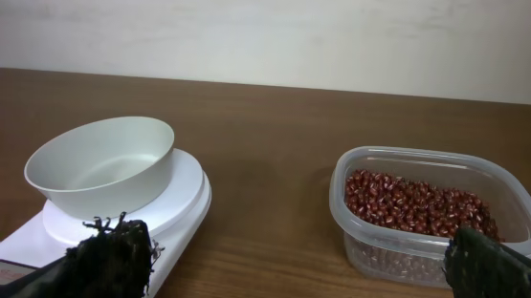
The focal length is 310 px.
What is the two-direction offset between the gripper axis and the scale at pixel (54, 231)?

21.5cm to the left, 12.2cm down

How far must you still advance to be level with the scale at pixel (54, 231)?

~12.9cm

